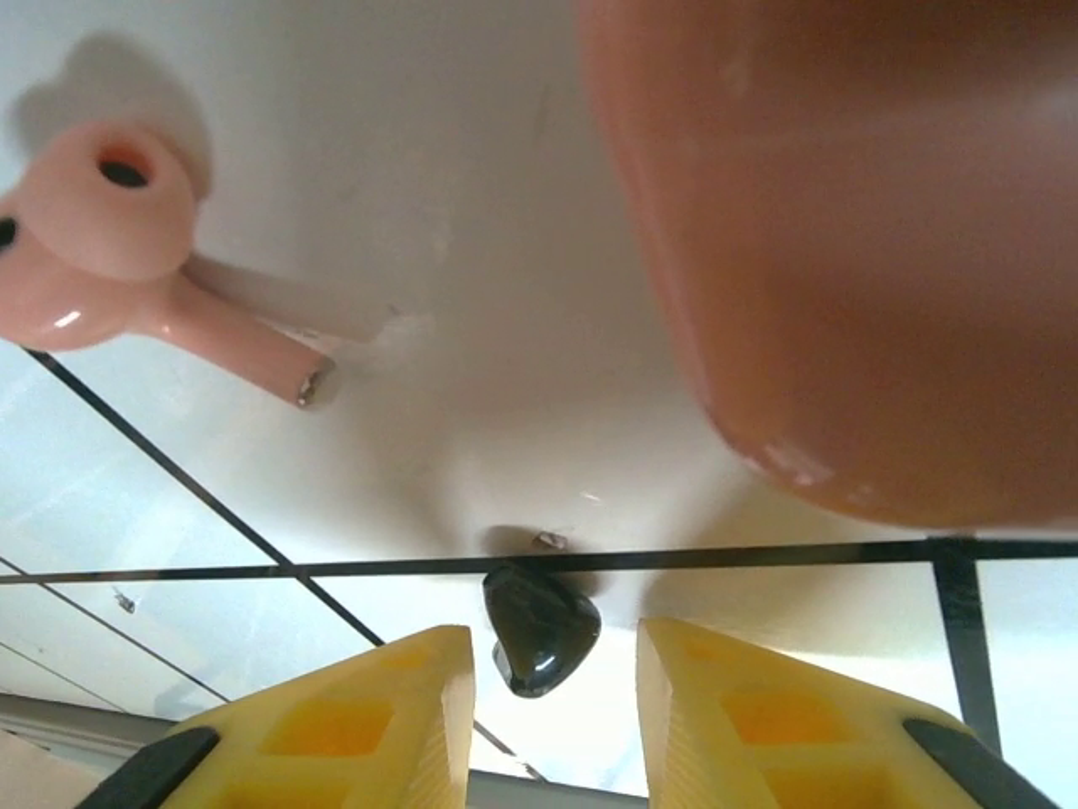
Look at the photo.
which nearer the pink earbud at x=127, y=236 vs the black earbud at x=539, y=627: The pink earbud.
the black earbud at x=539, y=627 width: 0.6 in.
the large pink rounded case range from camera: 1.8 in.
